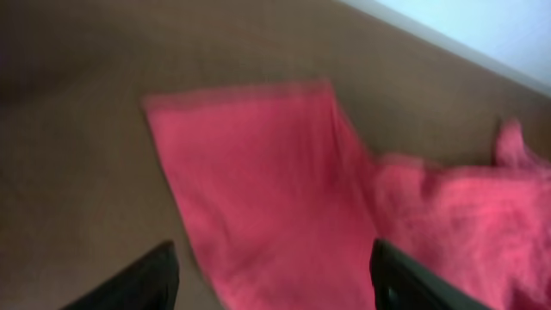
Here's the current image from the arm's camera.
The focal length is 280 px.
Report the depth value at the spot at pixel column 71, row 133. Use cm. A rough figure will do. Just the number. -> 20
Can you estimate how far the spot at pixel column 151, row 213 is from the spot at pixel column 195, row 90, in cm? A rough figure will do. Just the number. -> 11
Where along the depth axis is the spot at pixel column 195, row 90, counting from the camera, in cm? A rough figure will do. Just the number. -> 25
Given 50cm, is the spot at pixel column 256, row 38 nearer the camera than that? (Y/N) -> Y.
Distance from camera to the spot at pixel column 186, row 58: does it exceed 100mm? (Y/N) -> Y.
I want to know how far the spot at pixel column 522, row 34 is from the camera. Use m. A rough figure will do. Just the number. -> 0.48
